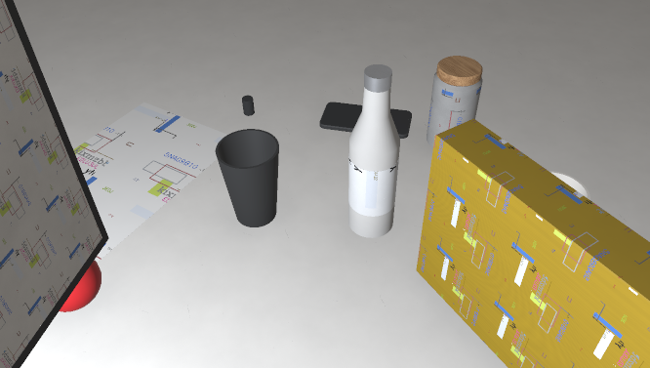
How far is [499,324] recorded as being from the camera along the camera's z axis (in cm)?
57.0

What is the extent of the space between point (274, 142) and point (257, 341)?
0.239m

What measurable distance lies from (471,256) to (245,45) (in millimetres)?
717

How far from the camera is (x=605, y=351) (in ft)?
1.483

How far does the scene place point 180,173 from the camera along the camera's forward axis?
0.824 meters

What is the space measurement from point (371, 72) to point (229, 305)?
31.1 cm

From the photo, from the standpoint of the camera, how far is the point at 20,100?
44.7 cm

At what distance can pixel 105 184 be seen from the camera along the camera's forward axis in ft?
2.651

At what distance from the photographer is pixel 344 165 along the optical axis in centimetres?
83.1

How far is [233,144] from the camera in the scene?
0.714 meters

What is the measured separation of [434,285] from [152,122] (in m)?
0.539

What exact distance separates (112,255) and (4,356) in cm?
24.3

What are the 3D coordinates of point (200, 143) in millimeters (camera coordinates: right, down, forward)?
(-196, -63, 875)

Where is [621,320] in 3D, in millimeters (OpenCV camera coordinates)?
(225, 104, 424)

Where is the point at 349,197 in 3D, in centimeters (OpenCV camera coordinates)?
(3.2, 1.7, 70.4)

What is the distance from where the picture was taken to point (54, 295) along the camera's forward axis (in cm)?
52.7

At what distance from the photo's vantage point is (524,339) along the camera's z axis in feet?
1.777
